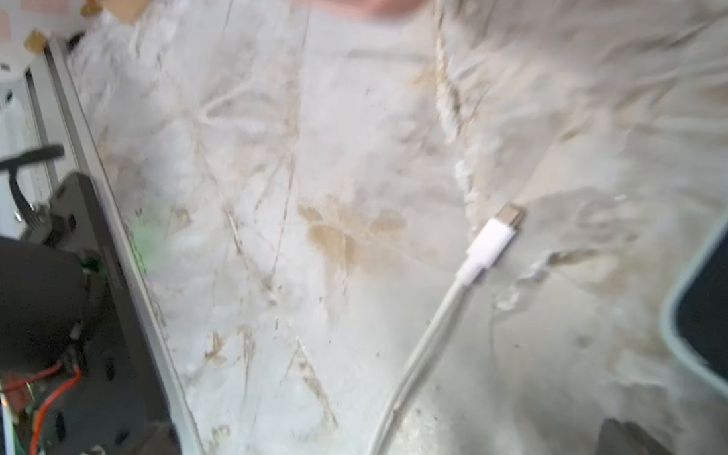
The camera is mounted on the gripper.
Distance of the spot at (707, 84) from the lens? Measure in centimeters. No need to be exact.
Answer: ~14 cm
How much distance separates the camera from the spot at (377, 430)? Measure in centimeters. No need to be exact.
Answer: ~17 cm
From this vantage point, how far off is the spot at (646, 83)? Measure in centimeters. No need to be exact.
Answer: ~14 cm
